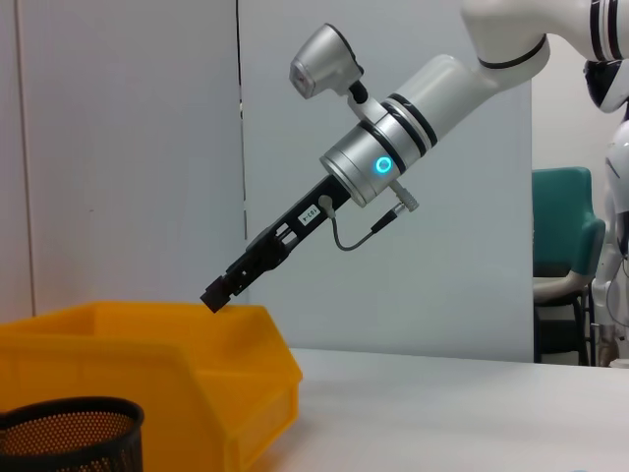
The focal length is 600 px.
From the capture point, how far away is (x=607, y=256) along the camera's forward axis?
6.872 feet

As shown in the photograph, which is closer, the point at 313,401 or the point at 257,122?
the point at 313,401

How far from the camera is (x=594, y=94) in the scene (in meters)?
1.961

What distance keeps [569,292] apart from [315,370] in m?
0.995

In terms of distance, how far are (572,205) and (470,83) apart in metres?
1.366

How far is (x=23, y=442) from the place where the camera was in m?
0.326

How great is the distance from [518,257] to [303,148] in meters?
0.323

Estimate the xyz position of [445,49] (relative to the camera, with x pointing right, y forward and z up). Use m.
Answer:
(0.177, 0.774, 0.242)

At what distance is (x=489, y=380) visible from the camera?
691mm

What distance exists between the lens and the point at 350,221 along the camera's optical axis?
32.80 inches

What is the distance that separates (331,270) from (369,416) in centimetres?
28.9

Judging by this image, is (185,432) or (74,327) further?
(74,327)

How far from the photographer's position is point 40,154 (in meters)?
0.527

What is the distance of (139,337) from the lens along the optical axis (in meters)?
0.564

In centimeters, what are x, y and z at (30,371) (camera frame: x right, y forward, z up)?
(-20.5, 44.8, -9.9)

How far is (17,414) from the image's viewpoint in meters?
0.326

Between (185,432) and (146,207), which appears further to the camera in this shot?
(146,207)

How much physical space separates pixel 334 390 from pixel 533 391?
0.698 ft

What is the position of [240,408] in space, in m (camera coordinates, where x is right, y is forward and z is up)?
(-0.059, 0.528, -0.150)

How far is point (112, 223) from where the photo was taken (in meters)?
0.615

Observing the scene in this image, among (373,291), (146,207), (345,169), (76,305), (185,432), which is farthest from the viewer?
(373,291)

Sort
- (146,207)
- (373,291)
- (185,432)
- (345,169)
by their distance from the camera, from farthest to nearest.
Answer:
(373,291)
(146,207)
(345,169)
(185,432)

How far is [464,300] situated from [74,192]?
49.9 cm
